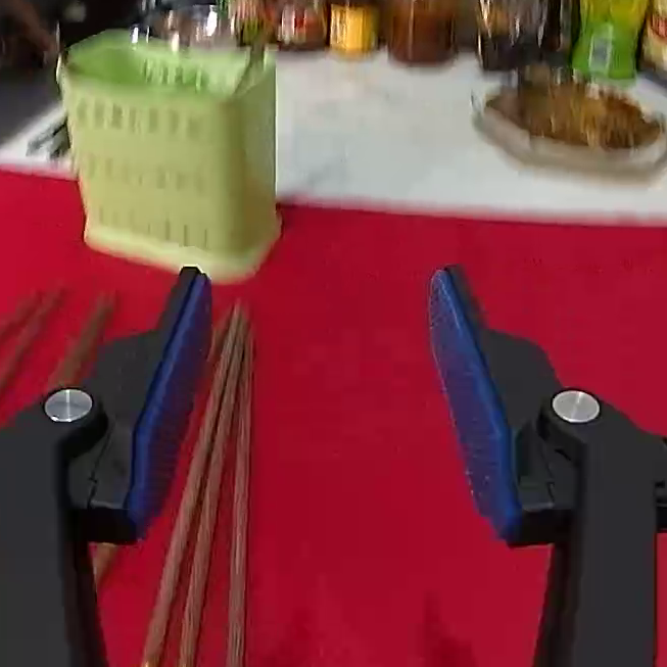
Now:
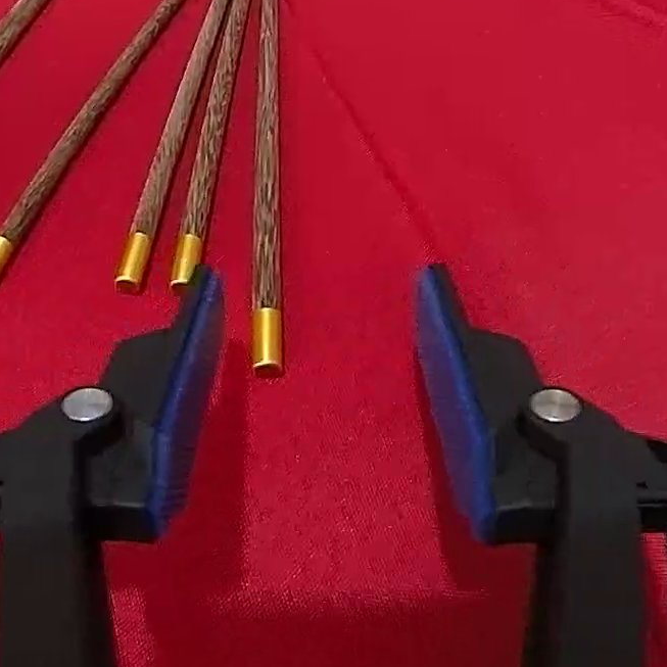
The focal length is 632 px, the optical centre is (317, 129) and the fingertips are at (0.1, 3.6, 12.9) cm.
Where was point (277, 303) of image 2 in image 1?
out of view
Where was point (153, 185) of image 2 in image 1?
[154, 633]
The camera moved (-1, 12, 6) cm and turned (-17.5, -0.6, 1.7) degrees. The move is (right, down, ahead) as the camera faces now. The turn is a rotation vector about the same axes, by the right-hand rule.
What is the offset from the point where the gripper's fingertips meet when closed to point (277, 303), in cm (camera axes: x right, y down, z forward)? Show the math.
In image 1: out of view, so can't triangulate
Estimated depth ≈ 15.0 cm
Right of the camera = (x - centre x) × depth / focal length = (277 - 317) × 15.0 / 632 = -0.9 cm
Down from the camera = (y - centre y) × depth / focal length = (303 - 129) × 15.0 / 632 = 4.1 cm
Offset = (right, down, depth) - fingertips = (-0.9, 4.1, 15.0) - (0.1, 3.6, 12.9) = (-1.0, 0.5, 2.1) cm
Would the fingertips close on that exact spot? no
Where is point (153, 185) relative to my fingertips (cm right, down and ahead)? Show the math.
In image 1: (154, 633)
Lens distortion: too large to triangulate
Estimated depth ≈ 17.7 cm
Right of the camera = (x - centre x) × depth / focal length = (153 - 317) × 17.7 / 632 = -4.6 cm
Down from the camera = (y - centre y) × depth / focal length = (185 - 129) × 17.7 / 632 = 1.6 cm
Offset = (right, down, depth) - fingertips = (-4.6, 1.6, 17.7) - (0.1, 3.6, 12.9) = (-4.7, -2.0, 4.8) cm
Would the fingertips close on that exact spot? no
